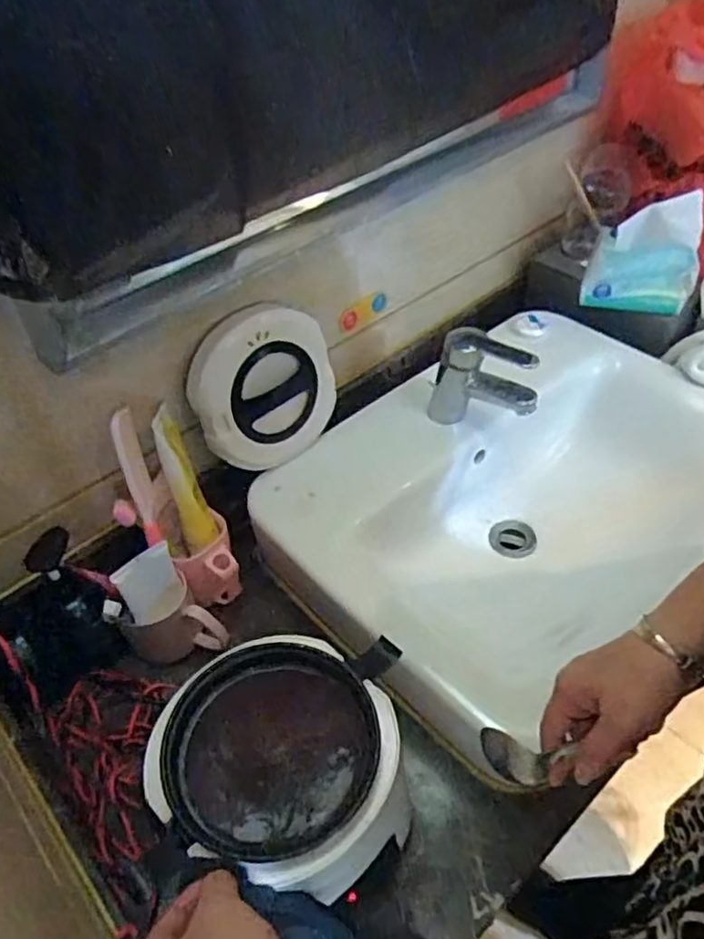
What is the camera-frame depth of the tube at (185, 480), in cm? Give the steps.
Opposite edges: (159, 407), (206, 548)
Real size across the view ≈ 15.8 cm
Size in the image = √((206 − 159)² + (548 − 407)²) = 149 px
Focal length ≈ 660 px
Depth = focal length × real size ÷ size in the image = 660 × 15.8 ÷ 149 = 70.0 cm
